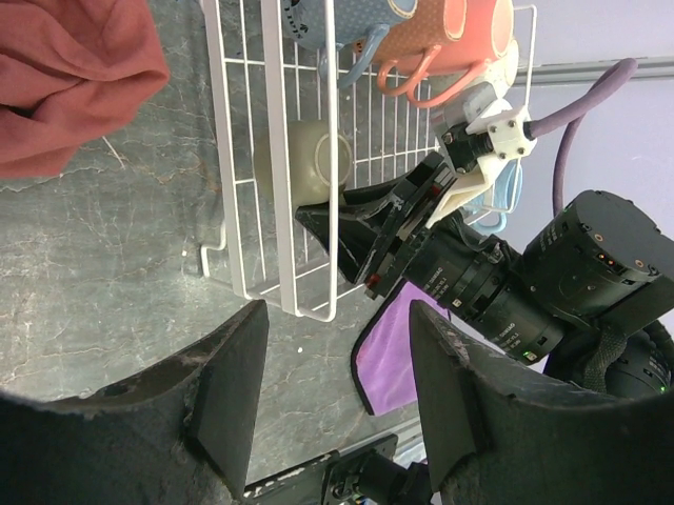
Q: What distance is pixel x=571, y=48 from the camera at? I need it in cm. A rough figure will do.
A: 76
Q: What is the distance between the camera and pixel x=32, y=242? I need it in cm. A rough figure will do.
A: 25
Q: Does pixel x=94, y=229 lie farther from the camera than pixel x=172, y=335?
A: no
Q: whether pixel x=36, y=287 is farther from the viewer than pixel x=610, y=187
A: no
Q: Measure the straight-line distance from pixel x=172, y=335 to pixel x=639, y=146. I need it in cm. A rough figure will do.
A: 85
